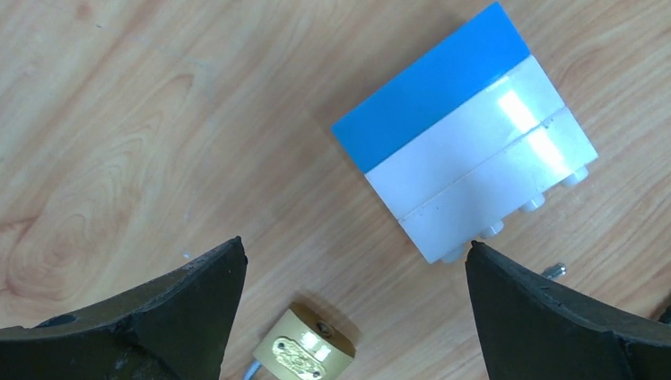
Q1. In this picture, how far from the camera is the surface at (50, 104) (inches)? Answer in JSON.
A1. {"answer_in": 7.2}

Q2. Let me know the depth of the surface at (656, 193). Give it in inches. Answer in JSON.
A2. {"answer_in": 5.5}

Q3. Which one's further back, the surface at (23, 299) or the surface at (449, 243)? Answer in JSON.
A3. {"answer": "surface at (23, 299)"}

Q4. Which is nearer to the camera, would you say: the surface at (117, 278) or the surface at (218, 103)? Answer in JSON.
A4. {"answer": "surface at (218, 103)"}

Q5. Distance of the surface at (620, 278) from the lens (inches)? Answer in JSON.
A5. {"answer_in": 5.9}

